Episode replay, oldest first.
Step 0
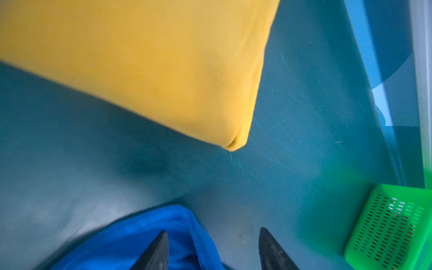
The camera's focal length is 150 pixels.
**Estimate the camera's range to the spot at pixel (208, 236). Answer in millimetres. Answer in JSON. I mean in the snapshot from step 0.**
{"value_mm": 151}

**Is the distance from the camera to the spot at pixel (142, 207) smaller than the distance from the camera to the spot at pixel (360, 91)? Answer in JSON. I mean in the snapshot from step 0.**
{"value": true}

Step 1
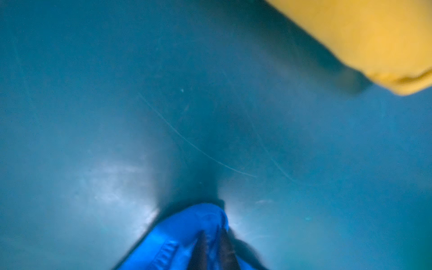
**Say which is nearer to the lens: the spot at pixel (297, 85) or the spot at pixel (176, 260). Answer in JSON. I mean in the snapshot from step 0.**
{"value": "spot at pixel (176, 260)"}

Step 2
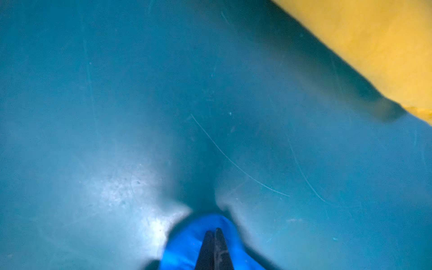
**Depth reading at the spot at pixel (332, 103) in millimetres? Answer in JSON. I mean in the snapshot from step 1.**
{"value_mm": 101}

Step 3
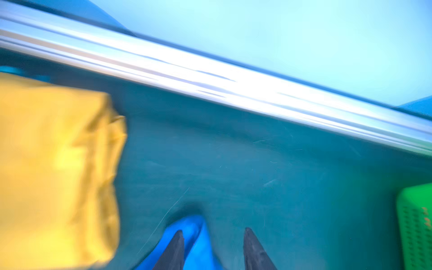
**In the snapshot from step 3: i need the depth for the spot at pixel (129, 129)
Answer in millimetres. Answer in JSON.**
{"value_mm": 218}

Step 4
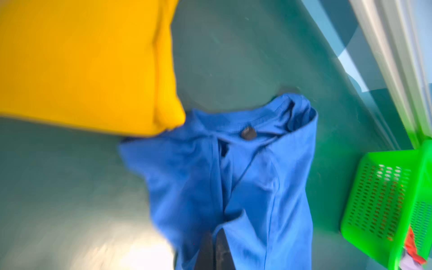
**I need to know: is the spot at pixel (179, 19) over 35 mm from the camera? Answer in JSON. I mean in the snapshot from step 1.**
{"value": true}

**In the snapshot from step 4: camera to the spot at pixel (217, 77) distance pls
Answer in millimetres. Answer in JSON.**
{"value_mm": 162}

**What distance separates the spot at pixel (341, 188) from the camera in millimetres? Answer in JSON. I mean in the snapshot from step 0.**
{"value_mm": 295}

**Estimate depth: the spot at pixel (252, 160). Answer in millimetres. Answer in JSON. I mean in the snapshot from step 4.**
{"value_mm": 174}

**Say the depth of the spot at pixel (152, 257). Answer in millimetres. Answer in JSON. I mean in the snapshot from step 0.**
{"value_mm": 68}

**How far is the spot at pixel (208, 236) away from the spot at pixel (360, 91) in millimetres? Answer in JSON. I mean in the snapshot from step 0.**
{"value_mm": 320}

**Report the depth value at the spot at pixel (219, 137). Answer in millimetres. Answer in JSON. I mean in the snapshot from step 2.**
{"value_mm": 95}

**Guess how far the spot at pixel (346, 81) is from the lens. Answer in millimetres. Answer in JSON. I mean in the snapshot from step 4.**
{"value_mm": 287}

